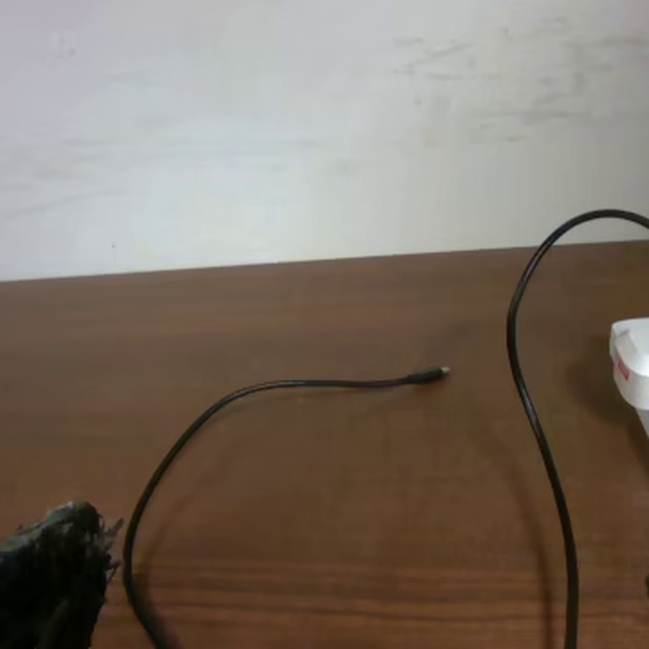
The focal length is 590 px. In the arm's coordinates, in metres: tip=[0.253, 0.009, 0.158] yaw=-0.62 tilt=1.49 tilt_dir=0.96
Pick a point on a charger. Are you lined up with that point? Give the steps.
Charger: at (321, 384)
Where the gripper would land if lowered vertically: below the picture
Offset right in the picture ≈ -0.070 m
Offset up in the picture ≈ 0.292 m
Picture right, in the arm's axes = (cos(yaw), sin(yaw)) = (cos(-0.62), sin(-0.62)) = (0.814, -0.581)
Picture up, in the arm's axes = (-sin(yaw), cos(yaw)) = (0.581, 0.814)
Move = offset right * picture right + offset up * picture up = -0.070 * (0.814, -0.581) + 0.292 * (0.581, 0.814) = (0.113, 0.278) m
Target = tip + move = (0.253, 0.009) + (0.113, 0.278) = (0.366, 0.287) m
Length of the move = sqrt(0.113^2 + 0.278^2) = 0.300 m
Lined up (within 0.02 m)? 0.300 >= 0.02, so no
